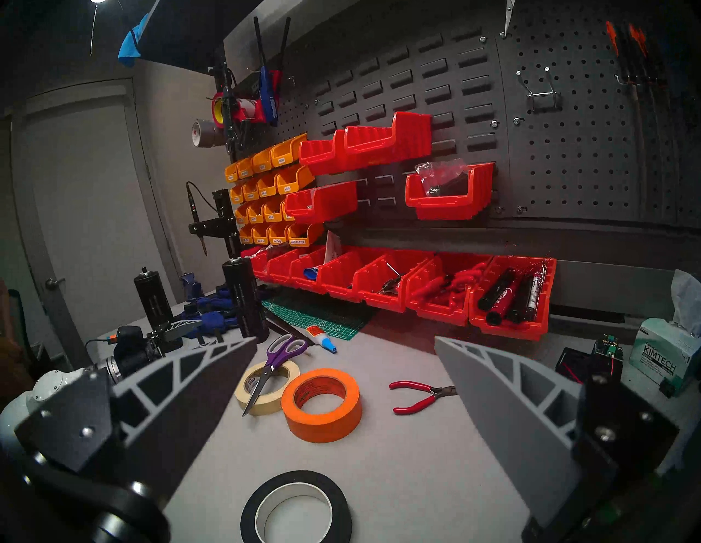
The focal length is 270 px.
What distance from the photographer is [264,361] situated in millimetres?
502

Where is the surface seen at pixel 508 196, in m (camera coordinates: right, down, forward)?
(0.292, -0.131, 0.451)

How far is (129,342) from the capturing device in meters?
0.40

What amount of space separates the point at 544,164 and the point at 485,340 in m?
0.33

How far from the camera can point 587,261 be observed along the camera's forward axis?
0.40 meters

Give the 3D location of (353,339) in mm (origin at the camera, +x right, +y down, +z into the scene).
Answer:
(17, 153, 572)

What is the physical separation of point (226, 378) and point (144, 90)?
106.98 inches

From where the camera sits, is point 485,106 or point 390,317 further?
point 390,317

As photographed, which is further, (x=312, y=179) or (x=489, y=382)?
(x=312, y=179)

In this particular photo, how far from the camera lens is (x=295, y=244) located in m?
0.78

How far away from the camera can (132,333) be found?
0.40 m

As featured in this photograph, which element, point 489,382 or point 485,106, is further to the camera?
point 485,106

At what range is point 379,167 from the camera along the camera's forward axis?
60.3cm

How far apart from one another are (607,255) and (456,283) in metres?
0.27

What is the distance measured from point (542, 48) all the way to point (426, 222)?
381 millimetres

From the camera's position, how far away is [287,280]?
0.67 metres

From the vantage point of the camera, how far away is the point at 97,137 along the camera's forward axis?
1.65m
